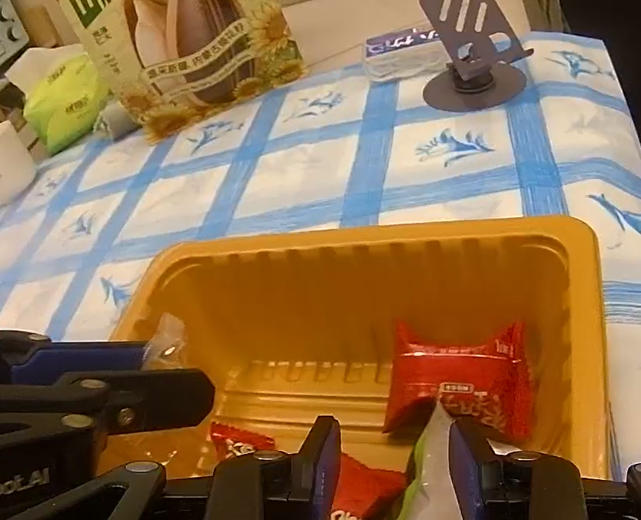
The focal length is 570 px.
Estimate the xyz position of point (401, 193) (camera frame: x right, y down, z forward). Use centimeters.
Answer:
(5.3, -4.4, 38.0)

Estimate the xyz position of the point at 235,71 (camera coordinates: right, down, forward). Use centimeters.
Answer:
(-9.1, -19.6, 57.3)

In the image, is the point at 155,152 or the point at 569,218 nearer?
the point at 569,218

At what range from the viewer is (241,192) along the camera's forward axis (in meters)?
0.46

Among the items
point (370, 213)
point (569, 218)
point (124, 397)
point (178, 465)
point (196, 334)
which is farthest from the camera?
point (370, 213)

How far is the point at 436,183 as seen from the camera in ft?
1.24

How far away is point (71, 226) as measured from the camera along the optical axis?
53.2 centimetres

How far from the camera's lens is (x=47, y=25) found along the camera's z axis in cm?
133.8

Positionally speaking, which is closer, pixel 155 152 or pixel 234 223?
pixel 234 223

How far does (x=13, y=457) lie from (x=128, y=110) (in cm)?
53.3

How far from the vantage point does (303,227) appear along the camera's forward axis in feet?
1.28

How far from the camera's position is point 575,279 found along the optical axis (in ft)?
0.65

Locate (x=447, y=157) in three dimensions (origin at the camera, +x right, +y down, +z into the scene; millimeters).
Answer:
(89, -73, 396)

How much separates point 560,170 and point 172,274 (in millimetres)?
243

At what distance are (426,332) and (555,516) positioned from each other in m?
0.20

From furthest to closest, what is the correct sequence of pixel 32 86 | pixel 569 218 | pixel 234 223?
pixel 32 86
pixel 234 223
pixel 569 218

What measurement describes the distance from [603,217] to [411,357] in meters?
0.15

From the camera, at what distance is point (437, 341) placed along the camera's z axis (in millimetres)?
264

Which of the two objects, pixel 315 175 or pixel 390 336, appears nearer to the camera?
pixel 390 336

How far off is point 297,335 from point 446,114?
24.2 centimetres

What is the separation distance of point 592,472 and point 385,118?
1.215 ft

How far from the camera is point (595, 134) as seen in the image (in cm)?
36.5

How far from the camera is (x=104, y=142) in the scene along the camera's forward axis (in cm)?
66.6
